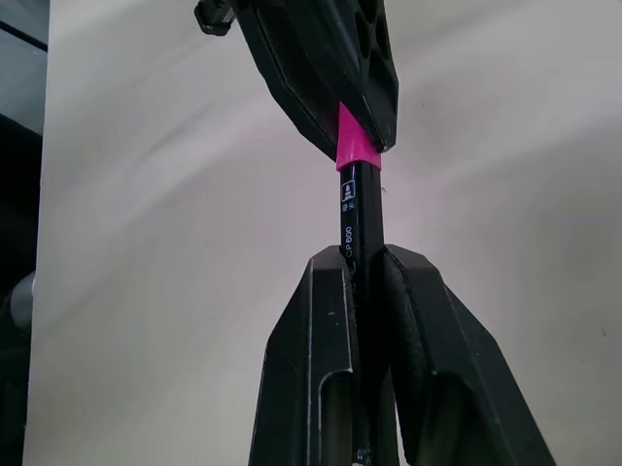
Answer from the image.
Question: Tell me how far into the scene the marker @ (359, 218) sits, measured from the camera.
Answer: 4 in

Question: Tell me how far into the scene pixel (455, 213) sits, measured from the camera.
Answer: 7 in

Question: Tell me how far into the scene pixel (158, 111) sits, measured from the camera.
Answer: 11 in

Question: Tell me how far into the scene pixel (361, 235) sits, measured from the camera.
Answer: 4 in

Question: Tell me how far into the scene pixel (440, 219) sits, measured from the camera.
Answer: 7 in

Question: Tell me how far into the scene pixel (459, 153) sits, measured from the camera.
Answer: 8 in

